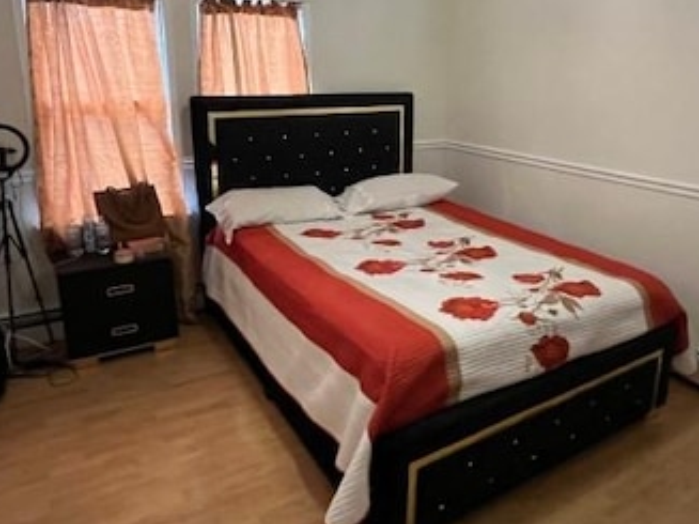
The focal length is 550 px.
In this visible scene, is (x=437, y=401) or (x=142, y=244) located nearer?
(x=437, y=401)

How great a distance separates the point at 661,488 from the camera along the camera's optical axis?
6.90 ft

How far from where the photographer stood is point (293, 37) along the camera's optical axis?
11.4 ft

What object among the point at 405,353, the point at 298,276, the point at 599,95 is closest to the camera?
the point at 405,353

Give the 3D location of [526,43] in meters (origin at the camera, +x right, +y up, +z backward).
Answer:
(1.16, 1.42, -3.36)

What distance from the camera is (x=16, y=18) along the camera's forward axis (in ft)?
9.26

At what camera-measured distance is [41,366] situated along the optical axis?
10.1 feet

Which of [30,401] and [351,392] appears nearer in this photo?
[351,392]

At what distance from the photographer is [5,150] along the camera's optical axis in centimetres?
285

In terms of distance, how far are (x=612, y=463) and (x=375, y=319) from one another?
1175 millimetres

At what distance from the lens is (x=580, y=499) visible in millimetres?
2080

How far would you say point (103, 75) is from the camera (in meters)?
3.03

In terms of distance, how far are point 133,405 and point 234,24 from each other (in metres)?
2.16

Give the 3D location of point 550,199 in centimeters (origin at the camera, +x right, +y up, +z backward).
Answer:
(131, 41, -343)

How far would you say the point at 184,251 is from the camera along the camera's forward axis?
11.3ft

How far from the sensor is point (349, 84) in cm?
375

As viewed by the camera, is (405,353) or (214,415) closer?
(405,353)

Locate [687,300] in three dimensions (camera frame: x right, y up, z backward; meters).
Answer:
(1.73, -0.19, -2.72)

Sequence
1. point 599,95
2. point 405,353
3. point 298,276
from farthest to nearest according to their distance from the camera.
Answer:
point 599,95 > point 298,276 > point 405,353

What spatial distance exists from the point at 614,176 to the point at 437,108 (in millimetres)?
1616

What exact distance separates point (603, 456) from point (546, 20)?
2.46 m

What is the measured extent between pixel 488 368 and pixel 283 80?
2.40 metres

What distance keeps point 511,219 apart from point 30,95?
9.76ft
